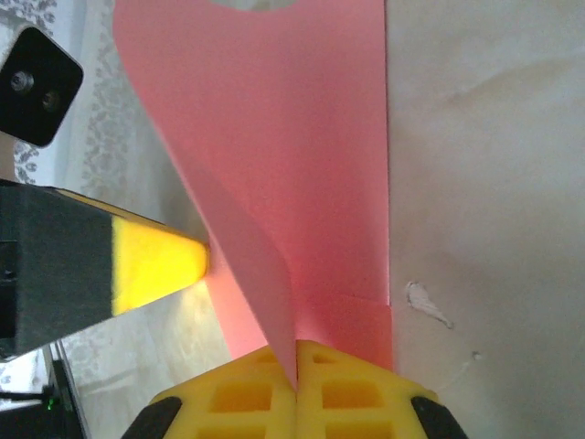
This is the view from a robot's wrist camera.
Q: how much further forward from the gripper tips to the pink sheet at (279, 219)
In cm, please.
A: 3.6
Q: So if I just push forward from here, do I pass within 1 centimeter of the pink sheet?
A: No
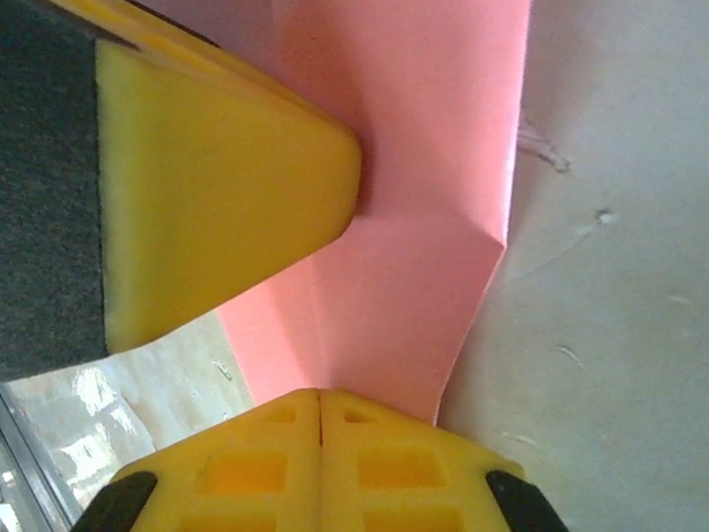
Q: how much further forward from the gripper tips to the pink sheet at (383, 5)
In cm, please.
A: 1.1
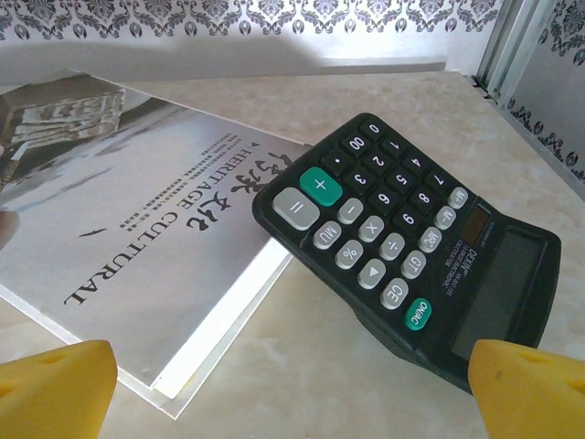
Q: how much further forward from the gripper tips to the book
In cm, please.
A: 8.8
